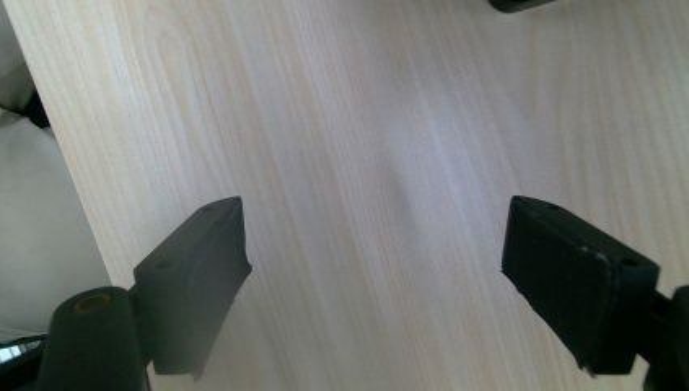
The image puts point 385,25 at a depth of 17.6 centimetres.
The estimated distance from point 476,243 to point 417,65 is 9.7 centimetres.
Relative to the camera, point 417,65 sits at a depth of 17.8 centimetres.
